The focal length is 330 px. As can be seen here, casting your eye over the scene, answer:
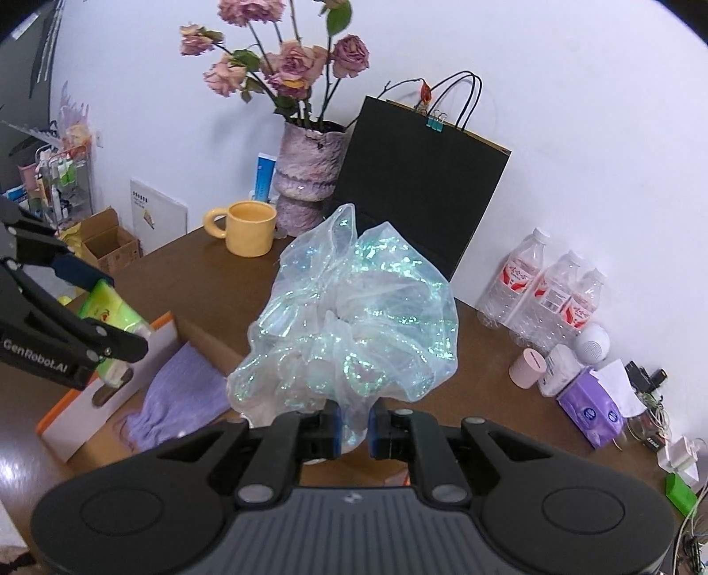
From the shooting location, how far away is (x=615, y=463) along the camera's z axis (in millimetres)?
445

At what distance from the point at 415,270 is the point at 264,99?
0.760 meters

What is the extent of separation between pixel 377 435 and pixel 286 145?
603 mm

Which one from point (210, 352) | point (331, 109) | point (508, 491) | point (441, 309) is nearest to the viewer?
point (508, 491)

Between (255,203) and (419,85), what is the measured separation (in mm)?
390

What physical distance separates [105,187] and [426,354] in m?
1.776

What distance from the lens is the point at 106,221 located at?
1.151m

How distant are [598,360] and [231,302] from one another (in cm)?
68.1

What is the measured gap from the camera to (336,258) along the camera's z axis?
0.457ft

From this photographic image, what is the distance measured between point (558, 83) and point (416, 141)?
29.3 centimetres

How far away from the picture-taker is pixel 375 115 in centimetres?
45.8

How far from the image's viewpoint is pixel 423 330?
0.131 m

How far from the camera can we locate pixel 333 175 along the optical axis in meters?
0.607

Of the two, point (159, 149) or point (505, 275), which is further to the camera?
point (159, 149)

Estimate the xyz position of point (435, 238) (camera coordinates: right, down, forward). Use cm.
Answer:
(13.1, -13.1, 51.4)

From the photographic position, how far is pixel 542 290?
1.793 feet

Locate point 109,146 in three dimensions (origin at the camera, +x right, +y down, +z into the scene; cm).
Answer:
(-111.0, -78.2, 102.5)

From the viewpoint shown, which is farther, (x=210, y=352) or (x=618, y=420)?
(x=618, y=420)

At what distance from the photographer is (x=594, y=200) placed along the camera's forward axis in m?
0.446

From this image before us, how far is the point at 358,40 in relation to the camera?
35.4cm

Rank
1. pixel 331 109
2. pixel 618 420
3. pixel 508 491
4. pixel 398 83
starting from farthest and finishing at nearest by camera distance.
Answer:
pixel 331 109, pixel 398 83, pixel 618 420, pixel 508 491

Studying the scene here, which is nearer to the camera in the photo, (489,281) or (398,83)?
(398,83)

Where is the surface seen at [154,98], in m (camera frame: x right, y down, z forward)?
(-0.689, -0.759, 0.784)
